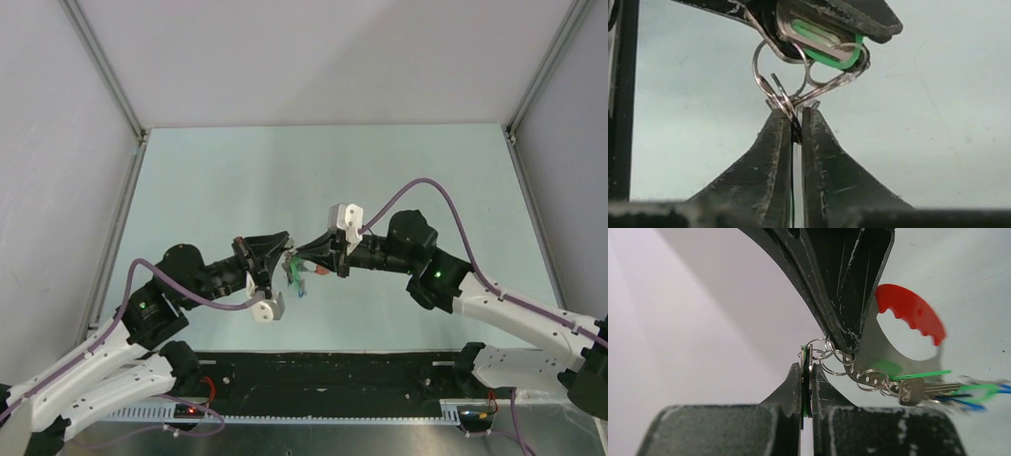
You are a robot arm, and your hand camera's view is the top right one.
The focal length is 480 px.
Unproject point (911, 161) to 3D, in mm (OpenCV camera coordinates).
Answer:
(99, 45, 478)

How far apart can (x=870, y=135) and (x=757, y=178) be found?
0.402m

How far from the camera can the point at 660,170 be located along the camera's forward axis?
440 millimetres

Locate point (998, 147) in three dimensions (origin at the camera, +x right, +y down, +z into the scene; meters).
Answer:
(0.191, 0.033, 0.500)

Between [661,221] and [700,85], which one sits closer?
[661,221]

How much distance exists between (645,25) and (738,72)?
12.1 centimetres

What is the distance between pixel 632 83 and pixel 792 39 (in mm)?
390

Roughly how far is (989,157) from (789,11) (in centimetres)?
40.7

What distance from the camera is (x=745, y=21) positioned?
14.3 centimetres

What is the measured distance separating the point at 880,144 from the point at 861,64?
345mm

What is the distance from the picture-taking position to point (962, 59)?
55.7 centimetres

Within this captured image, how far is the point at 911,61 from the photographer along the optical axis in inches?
21.56

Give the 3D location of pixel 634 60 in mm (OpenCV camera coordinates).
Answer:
(-184, -57, 498)

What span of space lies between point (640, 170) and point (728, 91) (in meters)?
0.115

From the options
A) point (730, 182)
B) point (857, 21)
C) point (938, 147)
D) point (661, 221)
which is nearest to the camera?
point (661, 221)

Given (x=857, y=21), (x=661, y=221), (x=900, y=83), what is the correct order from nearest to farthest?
1. (x=661, y=221)
2. (x=857, y=21)
3. (x=900, y=83)

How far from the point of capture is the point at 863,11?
0.137 meters

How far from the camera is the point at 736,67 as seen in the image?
0.510 meters

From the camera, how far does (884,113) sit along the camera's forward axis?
50.4 cm

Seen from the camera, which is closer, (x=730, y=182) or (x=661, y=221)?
(x=661, y=221)

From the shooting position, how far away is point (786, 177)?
0.311 ft

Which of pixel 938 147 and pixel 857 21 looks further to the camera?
pixel 938 147

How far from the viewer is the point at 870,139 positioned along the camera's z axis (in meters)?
0.485
